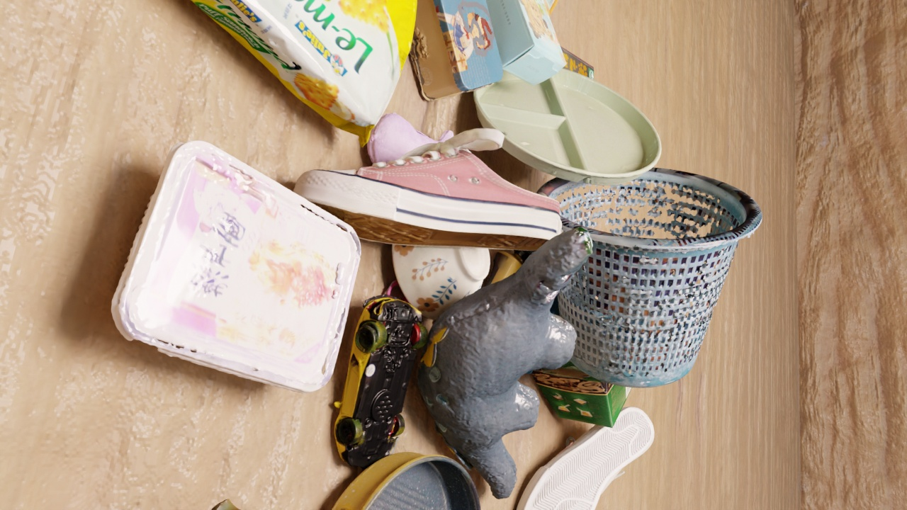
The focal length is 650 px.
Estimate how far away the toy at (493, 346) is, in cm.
62.2
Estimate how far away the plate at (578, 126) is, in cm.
75.9
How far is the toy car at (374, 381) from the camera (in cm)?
57.9
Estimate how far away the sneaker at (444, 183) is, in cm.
56.9
